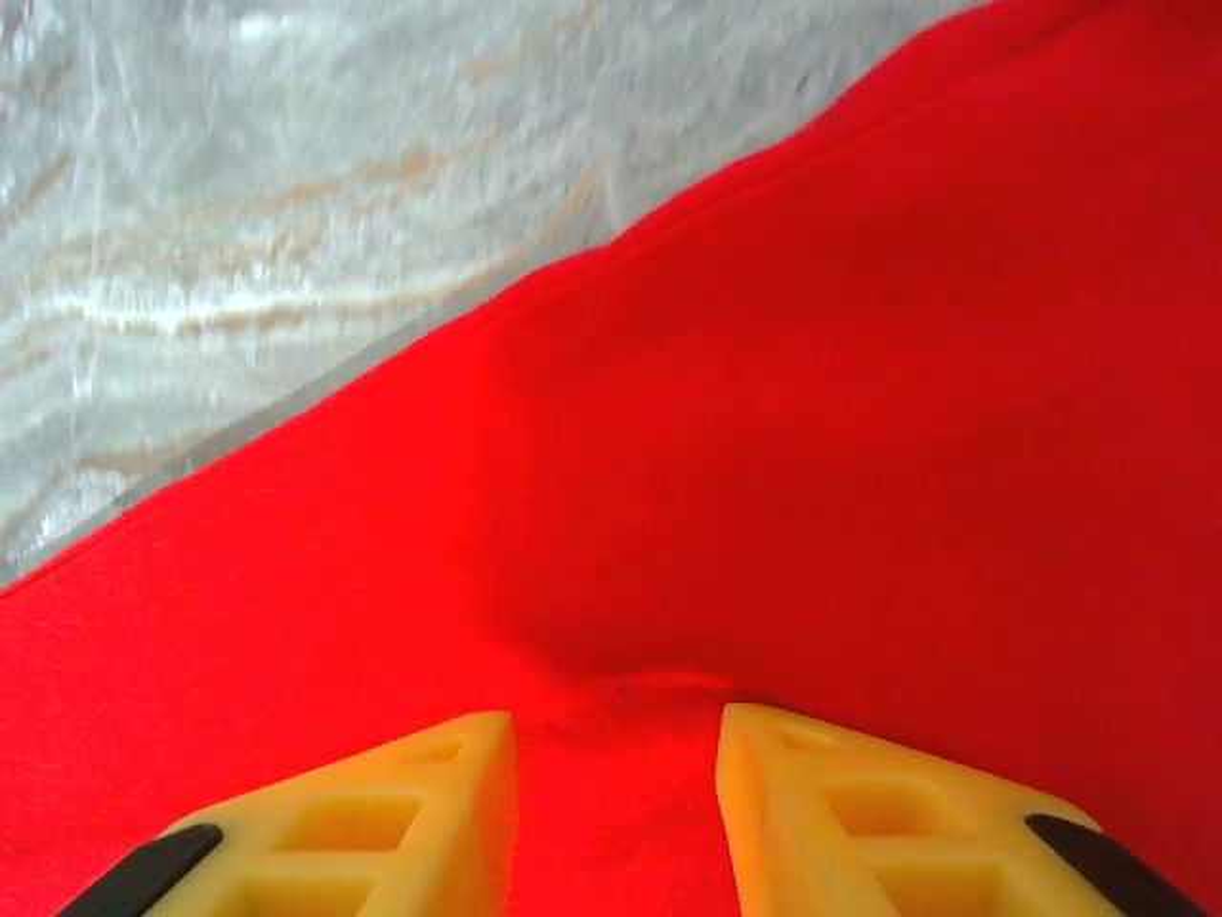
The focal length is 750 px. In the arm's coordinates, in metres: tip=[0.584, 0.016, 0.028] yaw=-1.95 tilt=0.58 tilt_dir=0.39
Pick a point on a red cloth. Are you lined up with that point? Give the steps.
Red cloth: at (846, 447)
Going straight down, the gripper lands at: (639, 725)
Error right in the image ≈ 0.026 m
Error up in the image ≈ 0.036 m
Image right, in the arm's axes = (cos(yaw), sin(yaw)) = (cos(-1.95), sin(-1.95)) = (-0.370, -0.929)
Image up, in the arm's axes = (-sin(yaw), cos(yaw)) = (0.929, -0.370)
Move = error right × image right + error up × image up = 0.026 × (-0.370, -0.929) + 0.036 × (0.929, -0.370) = (0.024, -0.037) m
New position = tip + move = (0.584, 0.016) + (0.024, -0.037) = (0.608, -0.021) m
Distance to move = √(0.024² + (-0.037)²) = 0.044 m
Lined up (within 0.02 m)? 0.044 ≥ 0.02, so no
